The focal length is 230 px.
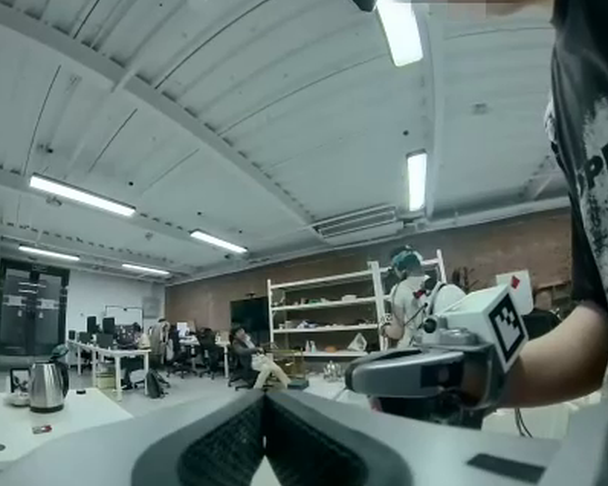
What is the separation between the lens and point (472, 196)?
3574 mm

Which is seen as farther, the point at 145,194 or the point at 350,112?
the point at 145,194

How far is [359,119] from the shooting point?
2155mm

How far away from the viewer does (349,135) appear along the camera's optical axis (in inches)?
91.87

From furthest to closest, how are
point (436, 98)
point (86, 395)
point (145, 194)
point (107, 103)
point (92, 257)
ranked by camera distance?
point (92, 257)
point (145, 194)
point (436, 98)
point (107, 103)
point (86, 395)

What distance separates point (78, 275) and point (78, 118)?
4.804 metres

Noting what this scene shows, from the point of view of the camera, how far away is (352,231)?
13.061 feet

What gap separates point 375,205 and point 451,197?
1.294 meters

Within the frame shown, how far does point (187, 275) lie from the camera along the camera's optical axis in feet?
17.581

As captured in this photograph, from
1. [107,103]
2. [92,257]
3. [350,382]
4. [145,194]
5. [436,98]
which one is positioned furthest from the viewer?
[92,257]

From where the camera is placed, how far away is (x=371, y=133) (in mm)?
2335

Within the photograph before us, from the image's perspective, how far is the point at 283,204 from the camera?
10.098 ft

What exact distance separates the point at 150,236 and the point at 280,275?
2780 mm

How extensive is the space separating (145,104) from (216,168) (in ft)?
3.909

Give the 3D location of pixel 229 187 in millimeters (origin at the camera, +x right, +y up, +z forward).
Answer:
(-946, 749, 2903)

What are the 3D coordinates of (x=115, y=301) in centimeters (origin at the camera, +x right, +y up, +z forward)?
(-463.3, -134.8, 440.4)

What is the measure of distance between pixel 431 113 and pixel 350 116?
29.61 inches

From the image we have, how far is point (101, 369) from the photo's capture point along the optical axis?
2715 mm

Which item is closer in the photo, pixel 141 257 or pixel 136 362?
pixel 136 362

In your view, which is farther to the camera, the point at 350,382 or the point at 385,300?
the point at 385,300

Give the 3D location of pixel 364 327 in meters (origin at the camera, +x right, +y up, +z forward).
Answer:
(1.001, -1.336, 3.549)

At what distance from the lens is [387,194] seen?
3.534m

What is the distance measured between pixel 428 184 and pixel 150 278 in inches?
237.94
